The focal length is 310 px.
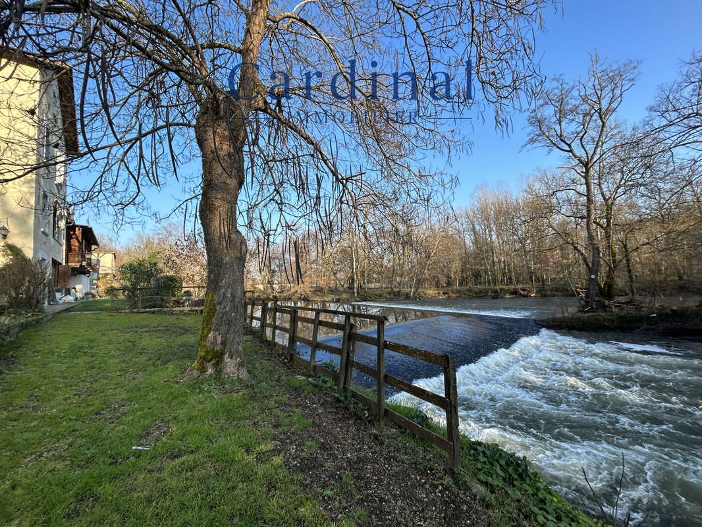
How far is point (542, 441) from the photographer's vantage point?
5.16 m

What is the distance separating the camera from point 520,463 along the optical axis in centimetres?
367

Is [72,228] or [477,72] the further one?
[72,228]

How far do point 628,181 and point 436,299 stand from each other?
27.7 m

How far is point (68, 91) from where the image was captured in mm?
3771

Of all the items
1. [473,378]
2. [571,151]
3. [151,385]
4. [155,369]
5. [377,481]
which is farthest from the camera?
[571,151]

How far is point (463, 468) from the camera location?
309cm

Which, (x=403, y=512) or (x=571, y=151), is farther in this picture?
(x=571, y=151)

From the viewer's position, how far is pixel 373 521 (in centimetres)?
239

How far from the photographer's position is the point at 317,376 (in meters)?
5.66

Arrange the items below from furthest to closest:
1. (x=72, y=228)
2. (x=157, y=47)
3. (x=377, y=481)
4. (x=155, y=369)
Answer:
(x=72, y=228) → (x=155, y=369) → (x=377, y=481) → (x=157, y=47)

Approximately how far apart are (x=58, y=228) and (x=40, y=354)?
16.3 m

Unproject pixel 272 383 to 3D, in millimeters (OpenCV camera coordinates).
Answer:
(-1301, 1993, 5203)

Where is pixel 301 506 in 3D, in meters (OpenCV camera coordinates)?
(-0.38, 1.91, 2.44)

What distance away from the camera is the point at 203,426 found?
3543 millimetres

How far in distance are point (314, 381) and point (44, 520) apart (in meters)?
3.58

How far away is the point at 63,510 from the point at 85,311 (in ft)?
54.5

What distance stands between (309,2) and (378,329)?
537cm

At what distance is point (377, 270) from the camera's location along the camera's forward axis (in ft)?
16.1

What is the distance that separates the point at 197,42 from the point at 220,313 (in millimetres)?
3641

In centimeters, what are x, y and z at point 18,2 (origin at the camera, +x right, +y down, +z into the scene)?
(-130, -102, 122)

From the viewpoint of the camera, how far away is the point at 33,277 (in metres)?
10.4

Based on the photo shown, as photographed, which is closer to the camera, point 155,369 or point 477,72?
point 477,72
